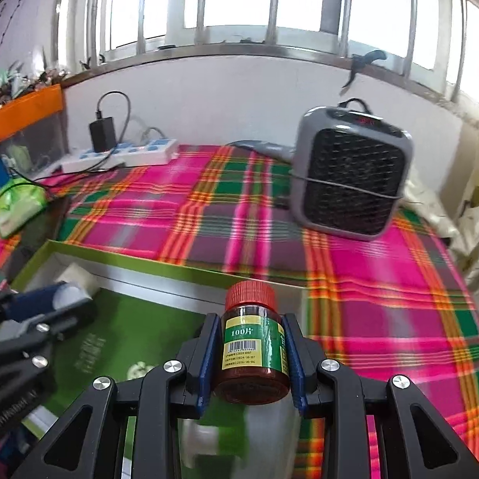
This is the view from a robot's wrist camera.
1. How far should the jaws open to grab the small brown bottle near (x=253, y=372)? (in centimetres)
2.6 cm.
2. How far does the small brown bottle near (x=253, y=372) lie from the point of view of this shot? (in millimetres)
79 mm.
